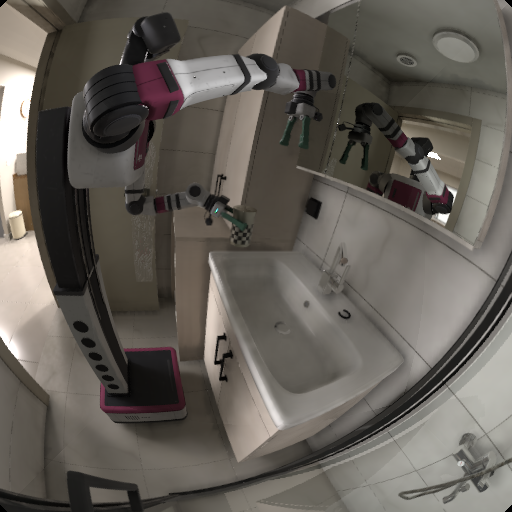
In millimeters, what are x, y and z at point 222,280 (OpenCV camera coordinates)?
(-108, 79, 684)

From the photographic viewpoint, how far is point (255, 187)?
0.837 m

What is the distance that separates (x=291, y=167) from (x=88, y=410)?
5.379 ft

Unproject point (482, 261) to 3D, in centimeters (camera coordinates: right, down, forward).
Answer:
(53.3, 1.3, 30.4)

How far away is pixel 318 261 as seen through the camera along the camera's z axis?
2.944 ft

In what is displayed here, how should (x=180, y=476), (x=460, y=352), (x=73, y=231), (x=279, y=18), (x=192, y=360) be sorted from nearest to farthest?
1. (x=460, y=352)
2. (x=73, y=231)
3. (x=279, y=18)
4. (x=180, y=476)
5. (x=192, y=360)

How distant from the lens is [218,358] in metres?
0.814

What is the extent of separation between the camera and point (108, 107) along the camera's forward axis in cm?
18.3

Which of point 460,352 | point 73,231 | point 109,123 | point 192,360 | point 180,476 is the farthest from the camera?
point 192,360

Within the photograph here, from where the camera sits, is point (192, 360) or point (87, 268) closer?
point (87, 268)

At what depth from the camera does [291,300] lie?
2.623 feet

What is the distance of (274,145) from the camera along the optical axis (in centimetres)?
77.0

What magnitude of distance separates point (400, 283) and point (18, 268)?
10.436 ft

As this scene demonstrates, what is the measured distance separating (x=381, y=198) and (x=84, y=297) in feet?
2.710

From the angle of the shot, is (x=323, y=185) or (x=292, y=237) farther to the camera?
(x=292, y=237)

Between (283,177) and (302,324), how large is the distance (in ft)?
1.925

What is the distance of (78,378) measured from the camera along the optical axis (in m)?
0.845

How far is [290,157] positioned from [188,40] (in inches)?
42.97

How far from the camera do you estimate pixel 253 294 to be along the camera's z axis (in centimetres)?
83.7

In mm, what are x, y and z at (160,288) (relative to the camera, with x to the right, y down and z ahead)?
(-794, 270, 1657)

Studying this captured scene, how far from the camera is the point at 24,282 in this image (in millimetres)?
1240

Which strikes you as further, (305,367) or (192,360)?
(192,360)

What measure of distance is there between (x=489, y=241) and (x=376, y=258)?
0.372 metres
